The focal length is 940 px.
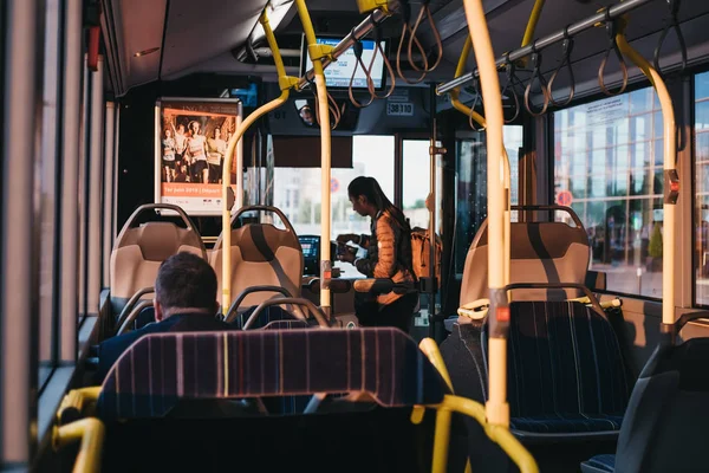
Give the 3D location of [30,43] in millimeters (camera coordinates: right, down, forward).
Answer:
(-703, -419, 2037)

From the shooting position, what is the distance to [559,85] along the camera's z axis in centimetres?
704

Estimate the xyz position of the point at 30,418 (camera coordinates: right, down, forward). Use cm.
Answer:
(-67, 37, 194)

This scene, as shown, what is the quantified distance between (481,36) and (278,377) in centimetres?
93

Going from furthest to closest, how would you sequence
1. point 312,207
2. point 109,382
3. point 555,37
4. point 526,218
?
point 312,207, point 526,218, point 555,37, point 109,382

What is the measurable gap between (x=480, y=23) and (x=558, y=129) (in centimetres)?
517

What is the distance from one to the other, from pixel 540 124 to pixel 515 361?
3.24 m

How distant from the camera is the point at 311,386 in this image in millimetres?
1839

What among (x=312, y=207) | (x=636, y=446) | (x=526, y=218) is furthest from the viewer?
(x=312, y=207)

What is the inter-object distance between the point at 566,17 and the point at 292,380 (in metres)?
4.76

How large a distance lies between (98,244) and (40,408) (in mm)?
3741

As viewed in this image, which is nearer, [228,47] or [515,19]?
[515,19]

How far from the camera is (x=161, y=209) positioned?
7.86m

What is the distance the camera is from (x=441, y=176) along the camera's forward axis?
765 cm

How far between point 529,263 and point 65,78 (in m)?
2.64

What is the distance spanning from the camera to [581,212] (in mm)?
6762

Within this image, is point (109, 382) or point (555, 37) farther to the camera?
point (555, 37)

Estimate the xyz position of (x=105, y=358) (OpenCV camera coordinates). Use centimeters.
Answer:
(-69, 34, 259)

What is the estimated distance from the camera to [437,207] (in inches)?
300

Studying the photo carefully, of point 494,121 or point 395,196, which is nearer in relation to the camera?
point 494,121

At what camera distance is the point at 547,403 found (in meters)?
4.50

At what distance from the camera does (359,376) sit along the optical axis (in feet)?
6.11

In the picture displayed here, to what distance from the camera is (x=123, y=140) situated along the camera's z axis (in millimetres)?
7918
